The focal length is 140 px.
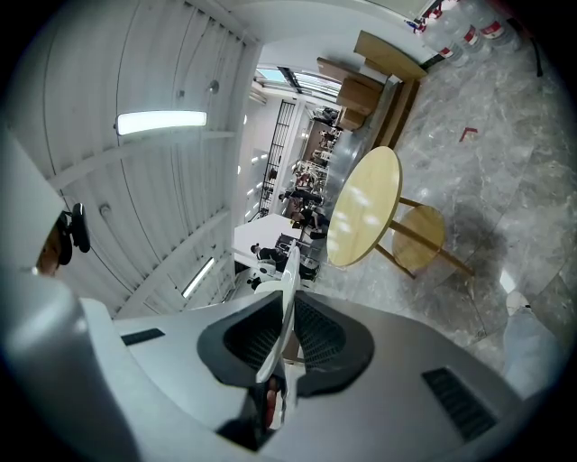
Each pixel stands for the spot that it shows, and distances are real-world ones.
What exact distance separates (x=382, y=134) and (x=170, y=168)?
3252 mm

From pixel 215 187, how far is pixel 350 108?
333.0 cm

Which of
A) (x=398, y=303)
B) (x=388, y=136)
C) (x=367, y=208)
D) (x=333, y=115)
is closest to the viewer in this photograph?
(x=367, y=208)

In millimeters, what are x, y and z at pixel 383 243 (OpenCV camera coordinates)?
(989, 170, 1253)

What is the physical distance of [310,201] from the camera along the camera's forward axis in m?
4.392

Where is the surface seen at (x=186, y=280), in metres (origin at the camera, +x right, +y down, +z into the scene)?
(-2.519, 1.309, 2.768)

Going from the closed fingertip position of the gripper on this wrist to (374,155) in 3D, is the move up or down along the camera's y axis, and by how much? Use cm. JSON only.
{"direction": "up", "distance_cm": 38.5}

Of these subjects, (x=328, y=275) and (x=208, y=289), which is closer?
(x=328, y=275)

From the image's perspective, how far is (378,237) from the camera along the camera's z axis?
14.42 inches

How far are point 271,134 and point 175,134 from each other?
6528 mm

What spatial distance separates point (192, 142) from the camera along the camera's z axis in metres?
1.667

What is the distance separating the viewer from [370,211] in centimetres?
45.3

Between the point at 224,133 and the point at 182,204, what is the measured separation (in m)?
1.490

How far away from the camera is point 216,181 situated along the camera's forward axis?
2.783 m

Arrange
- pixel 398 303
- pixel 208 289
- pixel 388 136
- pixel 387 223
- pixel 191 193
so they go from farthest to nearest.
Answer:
pixel 208 289, pixel 191 193, pixel 388 136, pixel 398 303, pixel 387 223

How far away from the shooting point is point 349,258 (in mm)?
491

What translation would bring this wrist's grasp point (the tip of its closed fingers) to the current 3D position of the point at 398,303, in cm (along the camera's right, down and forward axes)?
(81.9, 51.8, 66.9)

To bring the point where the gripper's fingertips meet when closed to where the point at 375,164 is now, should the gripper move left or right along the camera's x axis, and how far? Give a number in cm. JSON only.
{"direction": "right", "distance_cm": 38.5}

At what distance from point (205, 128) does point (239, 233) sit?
3.896m

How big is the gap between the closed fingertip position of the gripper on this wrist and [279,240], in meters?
5.171

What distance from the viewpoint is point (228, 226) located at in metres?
3.854

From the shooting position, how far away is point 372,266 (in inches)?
50.65

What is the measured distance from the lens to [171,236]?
2.021 meters

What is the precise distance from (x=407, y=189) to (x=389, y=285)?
0.952 meters

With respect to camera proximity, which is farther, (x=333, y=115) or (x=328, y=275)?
(x=333, y=115)

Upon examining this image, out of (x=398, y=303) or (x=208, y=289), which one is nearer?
(x=398, y=303)

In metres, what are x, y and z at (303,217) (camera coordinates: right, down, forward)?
(0.348, -0.237, 3.232)
